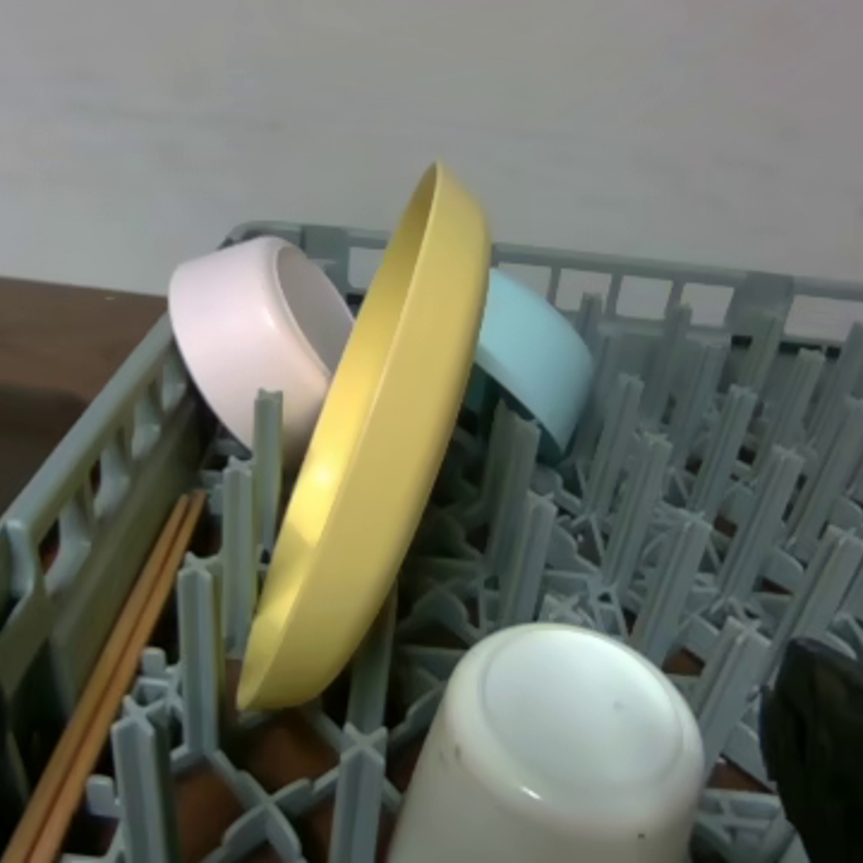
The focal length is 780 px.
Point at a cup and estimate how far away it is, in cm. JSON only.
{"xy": [547, 756], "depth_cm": 16.3}
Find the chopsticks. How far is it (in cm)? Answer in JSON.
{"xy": [116, 674], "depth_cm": 27.7}
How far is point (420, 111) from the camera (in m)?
0.540
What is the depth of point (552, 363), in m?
0.367
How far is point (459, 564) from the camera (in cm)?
35.6
